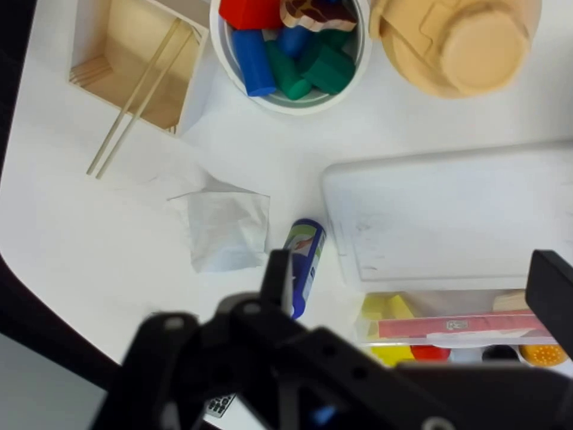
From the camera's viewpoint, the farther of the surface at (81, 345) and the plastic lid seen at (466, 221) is the surface at (81, 345).
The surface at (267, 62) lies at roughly forty-three centimetres from the camera.
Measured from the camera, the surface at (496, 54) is twenty-one centimetres away.
